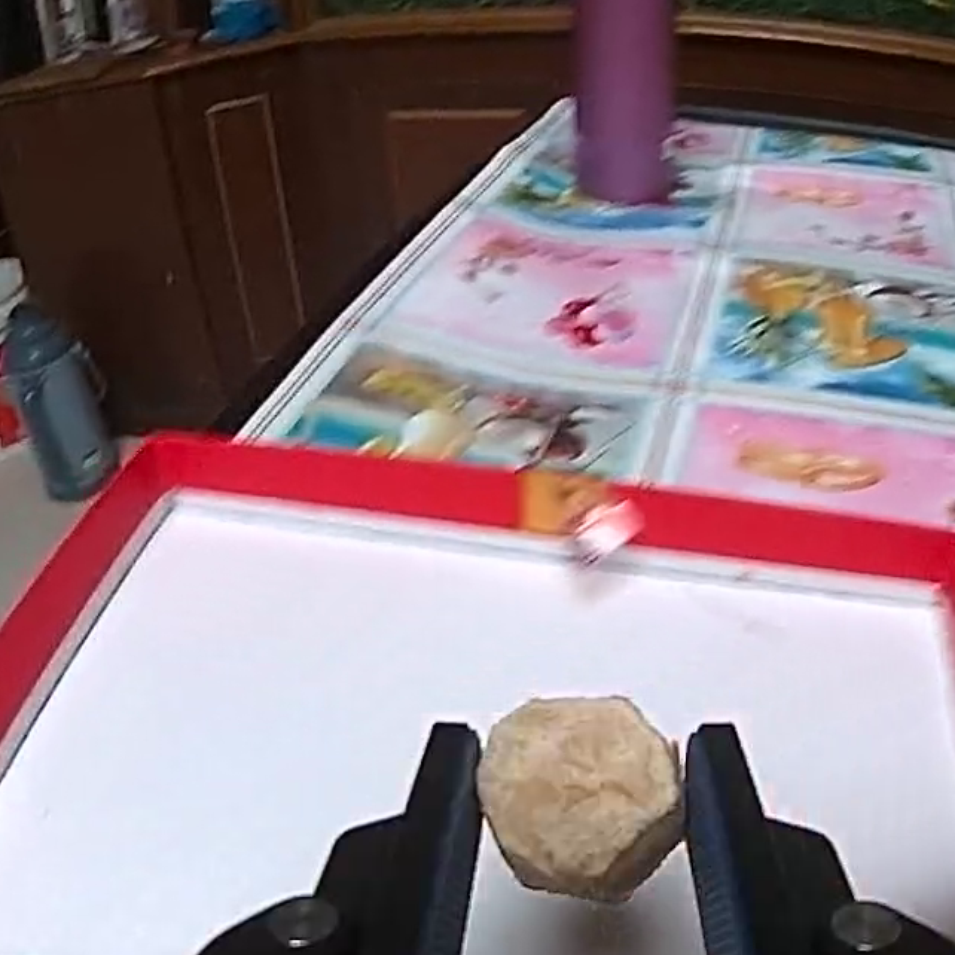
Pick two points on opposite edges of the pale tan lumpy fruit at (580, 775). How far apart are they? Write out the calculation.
Real span: about 2.6 cm
Opposite edges: (580, 698), (580, 899)
Span in pixels = 899 - 698 = 201 px
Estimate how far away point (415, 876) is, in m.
0.087
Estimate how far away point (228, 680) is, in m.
0.234
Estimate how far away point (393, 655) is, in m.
0.245
